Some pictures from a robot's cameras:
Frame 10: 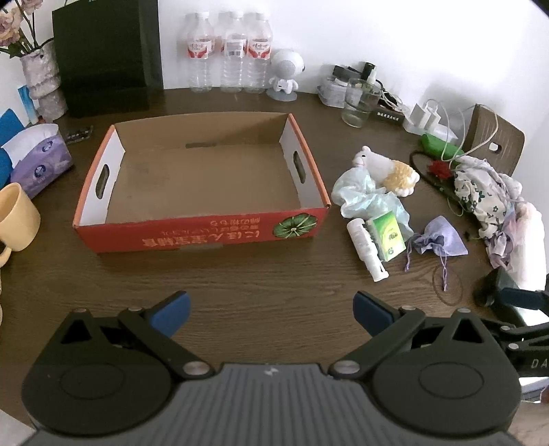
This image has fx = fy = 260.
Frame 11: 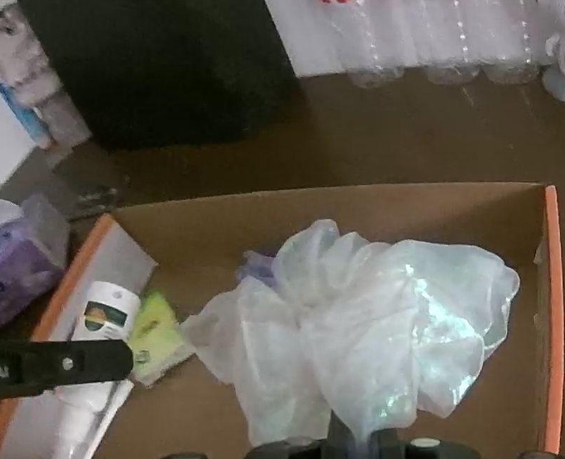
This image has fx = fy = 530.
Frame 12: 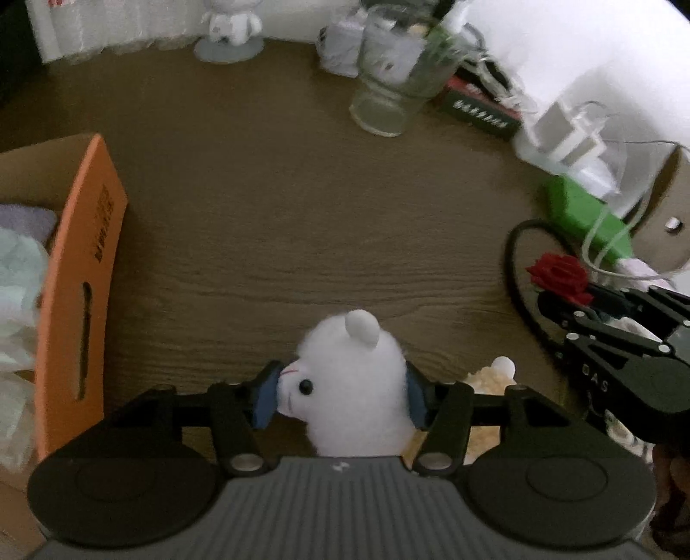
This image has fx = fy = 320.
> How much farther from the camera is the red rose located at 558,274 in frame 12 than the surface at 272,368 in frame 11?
5.8 cm.
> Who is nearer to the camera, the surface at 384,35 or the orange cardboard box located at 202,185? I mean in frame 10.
The orange cardboard box located at 202,185.
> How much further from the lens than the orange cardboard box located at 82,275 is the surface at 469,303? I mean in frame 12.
10.6 cm.
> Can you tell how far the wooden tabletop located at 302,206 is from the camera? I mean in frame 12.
22.7 cm.
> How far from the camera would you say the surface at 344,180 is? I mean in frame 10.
38.1 cm.
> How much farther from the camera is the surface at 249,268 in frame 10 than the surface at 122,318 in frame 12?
16.2 cm.
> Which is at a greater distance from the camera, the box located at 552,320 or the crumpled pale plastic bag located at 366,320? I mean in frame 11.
The box.
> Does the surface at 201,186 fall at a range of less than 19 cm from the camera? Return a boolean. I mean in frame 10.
False
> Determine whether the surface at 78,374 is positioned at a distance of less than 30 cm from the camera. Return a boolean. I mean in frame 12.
True
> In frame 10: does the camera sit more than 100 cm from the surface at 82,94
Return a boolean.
False
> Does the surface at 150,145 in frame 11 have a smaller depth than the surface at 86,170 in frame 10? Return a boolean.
False
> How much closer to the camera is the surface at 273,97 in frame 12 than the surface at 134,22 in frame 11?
22.2 cm.
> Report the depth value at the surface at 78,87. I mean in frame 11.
60.7 cm.
